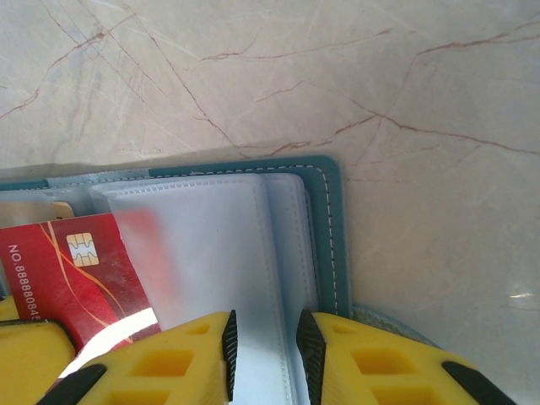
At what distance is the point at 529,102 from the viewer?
0.07 m

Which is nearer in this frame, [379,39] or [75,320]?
[379,39]

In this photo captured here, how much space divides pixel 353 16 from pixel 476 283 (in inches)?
2.67

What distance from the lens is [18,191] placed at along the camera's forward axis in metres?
0.12

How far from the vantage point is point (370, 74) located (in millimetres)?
74

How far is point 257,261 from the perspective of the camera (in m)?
0.09

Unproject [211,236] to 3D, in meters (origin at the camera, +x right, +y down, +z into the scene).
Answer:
(-0.015, 0.009, 0.093)

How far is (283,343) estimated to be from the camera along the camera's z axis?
96 millimetres

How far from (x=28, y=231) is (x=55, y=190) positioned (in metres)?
0.02

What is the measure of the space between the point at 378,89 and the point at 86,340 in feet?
0.39

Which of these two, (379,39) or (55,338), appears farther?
(55,338)

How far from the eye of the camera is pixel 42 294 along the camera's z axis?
108 mm

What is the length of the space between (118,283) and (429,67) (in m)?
0.11

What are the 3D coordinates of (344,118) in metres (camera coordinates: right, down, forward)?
(0.019, -0.020, 0.079)

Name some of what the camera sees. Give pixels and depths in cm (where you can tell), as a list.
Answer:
- clear sleeve (211, 254)
- red card (76, 270): 10.7 cm
- wallet (331, 227): 8.7 cm

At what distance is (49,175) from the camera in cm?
12.2

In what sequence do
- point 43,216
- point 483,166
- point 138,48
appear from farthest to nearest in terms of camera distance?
point 43,216, point 138,48, point 483,166

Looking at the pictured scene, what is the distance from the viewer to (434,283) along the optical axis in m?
0.08
